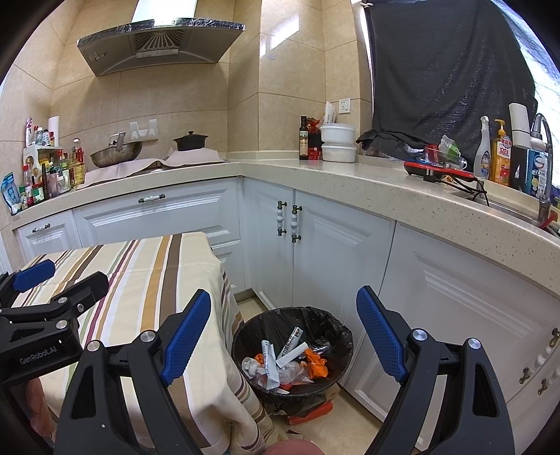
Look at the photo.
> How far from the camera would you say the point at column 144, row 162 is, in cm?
From the viewpoint of this photo, the point at column 144, row 162 is 75.0 cm away.
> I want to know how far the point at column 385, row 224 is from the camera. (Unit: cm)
Measured from the camera, the point at column 385, row 224 is 39.5 cm away.
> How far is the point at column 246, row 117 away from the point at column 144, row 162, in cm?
Between the point at column 246, row 117 and the point at column 144, row 162, the distance is 60.3 cm.
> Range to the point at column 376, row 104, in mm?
The distance between the lens and the point at column 376, row 104 is 926 mm.
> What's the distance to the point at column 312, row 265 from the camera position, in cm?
In camera coordinates, the point at column 312, row 265 has a depth of 64.2 cm.
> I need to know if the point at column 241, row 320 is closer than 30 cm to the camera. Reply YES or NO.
NO
